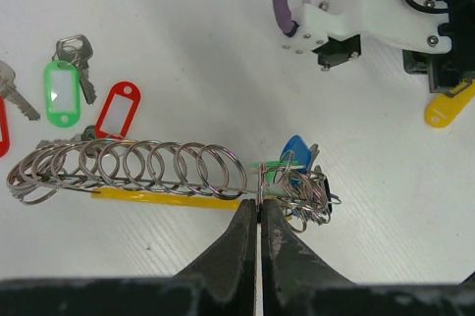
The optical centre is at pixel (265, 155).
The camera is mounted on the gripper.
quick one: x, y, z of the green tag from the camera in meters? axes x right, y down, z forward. (-0.150, -0.046, 0.280)
